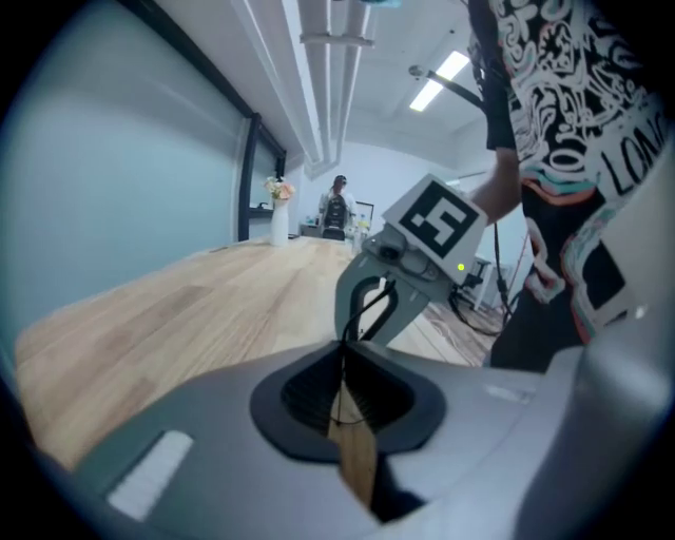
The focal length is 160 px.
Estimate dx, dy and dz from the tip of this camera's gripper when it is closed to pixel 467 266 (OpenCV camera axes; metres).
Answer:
(0.099, -0.053, 0.002)

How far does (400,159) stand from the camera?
10.061ft

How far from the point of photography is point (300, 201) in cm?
222.7

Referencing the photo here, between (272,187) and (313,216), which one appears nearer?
(272,187)

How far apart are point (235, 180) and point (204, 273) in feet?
3.99

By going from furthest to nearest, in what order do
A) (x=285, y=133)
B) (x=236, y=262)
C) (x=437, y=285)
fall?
(x=285, y=133) > (x=236, y=262) > (x=437, y=285)

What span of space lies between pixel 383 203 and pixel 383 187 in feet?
1.16

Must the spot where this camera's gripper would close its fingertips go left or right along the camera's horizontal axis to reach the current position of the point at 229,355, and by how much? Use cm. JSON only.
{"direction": "left", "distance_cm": 14.1}

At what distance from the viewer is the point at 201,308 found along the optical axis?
220 millimetres

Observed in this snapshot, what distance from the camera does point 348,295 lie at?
6.59 inches

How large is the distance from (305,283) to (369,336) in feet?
0.90

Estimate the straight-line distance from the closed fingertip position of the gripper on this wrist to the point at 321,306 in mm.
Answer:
202

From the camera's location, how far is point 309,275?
0.45 meters

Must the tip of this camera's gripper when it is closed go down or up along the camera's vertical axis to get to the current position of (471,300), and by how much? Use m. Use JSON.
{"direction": "down", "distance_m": 0.549}

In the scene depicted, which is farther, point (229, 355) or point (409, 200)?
point (229, 355)

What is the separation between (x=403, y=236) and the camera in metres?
0.14

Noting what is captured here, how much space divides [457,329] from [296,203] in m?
2.65

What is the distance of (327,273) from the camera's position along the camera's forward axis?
0.50 meters

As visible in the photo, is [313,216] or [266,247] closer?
[266,247]

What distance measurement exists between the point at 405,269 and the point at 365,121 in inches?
166.61

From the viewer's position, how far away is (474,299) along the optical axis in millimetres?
2279

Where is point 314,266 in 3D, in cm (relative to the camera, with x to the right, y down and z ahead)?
(-8.8, 0.2, 55.4)

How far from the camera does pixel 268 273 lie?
0.42 m

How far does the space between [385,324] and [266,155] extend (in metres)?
2.21

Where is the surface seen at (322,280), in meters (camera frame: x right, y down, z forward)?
(-0.049, 0.040, 0.438)

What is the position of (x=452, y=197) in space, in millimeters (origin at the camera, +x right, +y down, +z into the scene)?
(99, -60, 116)

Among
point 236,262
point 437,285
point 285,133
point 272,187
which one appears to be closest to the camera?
point 437,285
